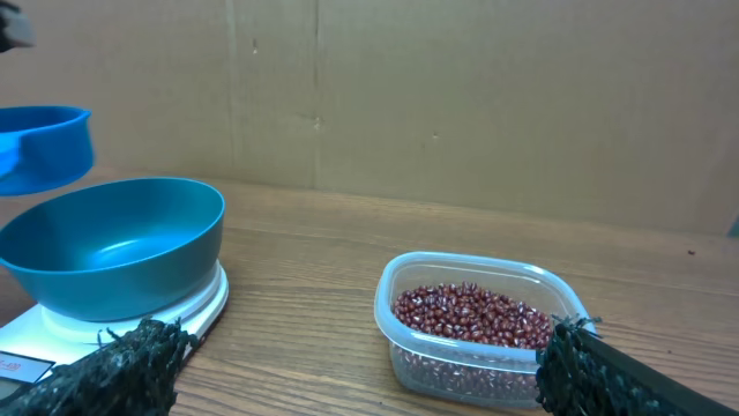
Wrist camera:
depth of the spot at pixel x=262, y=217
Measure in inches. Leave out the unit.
21.7
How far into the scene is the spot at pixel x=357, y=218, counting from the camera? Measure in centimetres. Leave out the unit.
56.4
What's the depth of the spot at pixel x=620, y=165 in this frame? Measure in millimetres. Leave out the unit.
563
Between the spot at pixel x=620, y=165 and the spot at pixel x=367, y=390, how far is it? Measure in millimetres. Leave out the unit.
512
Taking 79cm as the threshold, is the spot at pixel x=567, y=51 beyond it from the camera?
No.
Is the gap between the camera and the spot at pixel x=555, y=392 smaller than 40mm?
No.
